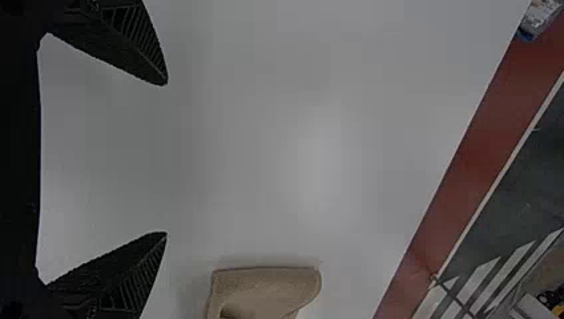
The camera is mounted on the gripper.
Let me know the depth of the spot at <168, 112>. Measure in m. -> Maybe 0.223 m.
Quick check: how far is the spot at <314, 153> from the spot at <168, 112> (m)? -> Roughly 0.155 m.
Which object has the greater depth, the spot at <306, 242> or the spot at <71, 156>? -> It's the spot at <306, 242>.
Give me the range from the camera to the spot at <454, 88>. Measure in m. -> Its depth is about 0.357 m.
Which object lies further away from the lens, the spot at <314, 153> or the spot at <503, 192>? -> It would be the spot at <503, 192>.
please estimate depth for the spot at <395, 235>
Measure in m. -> The camera is 0.496 m from the spot at <395, 235>.
